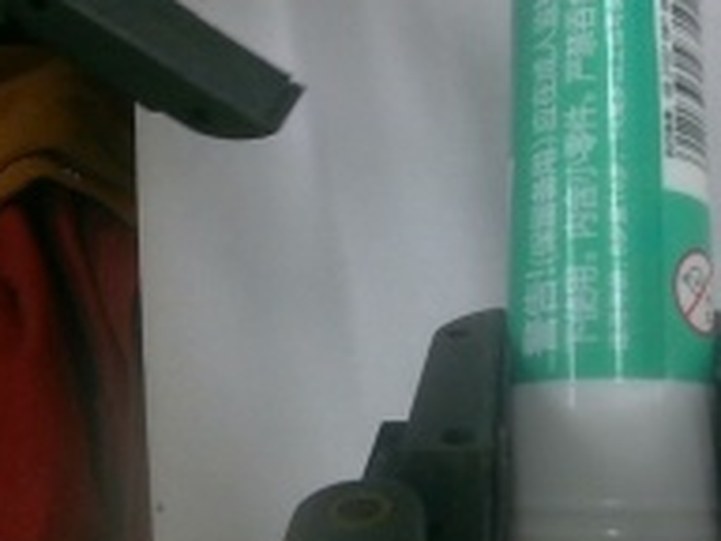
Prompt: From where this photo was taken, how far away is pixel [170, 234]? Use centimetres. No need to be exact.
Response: 22 cm from the camera.

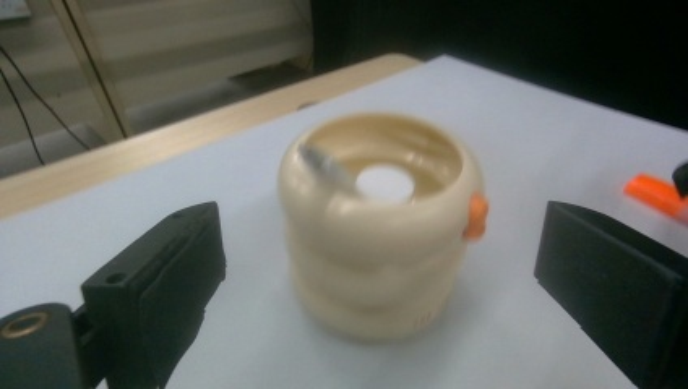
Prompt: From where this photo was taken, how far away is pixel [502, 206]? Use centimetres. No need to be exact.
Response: 29 cm from the camera.

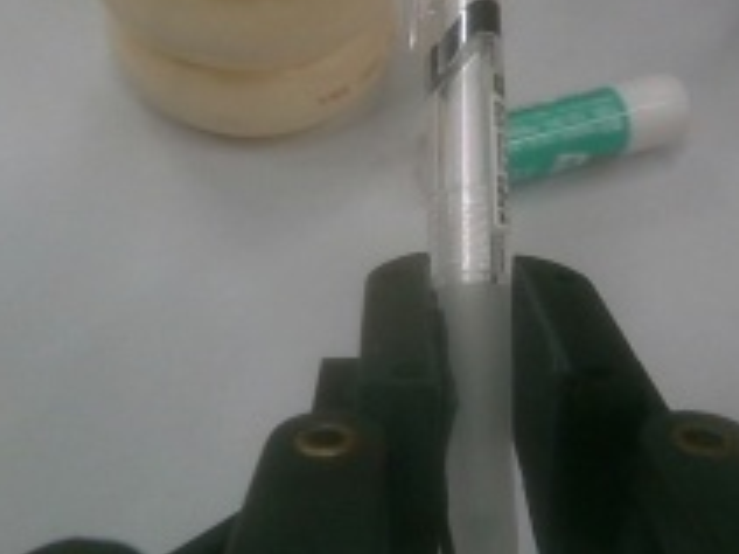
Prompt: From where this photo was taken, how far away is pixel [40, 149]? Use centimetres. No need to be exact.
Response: 26 cm from the camera.

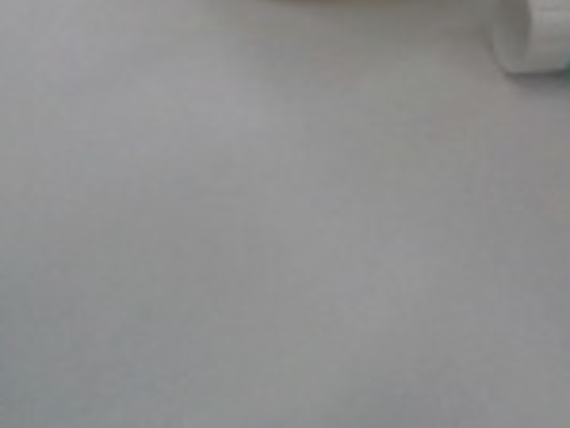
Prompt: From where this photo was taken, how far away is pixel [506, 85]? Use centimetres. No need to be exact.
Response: 23 cm from the camera.

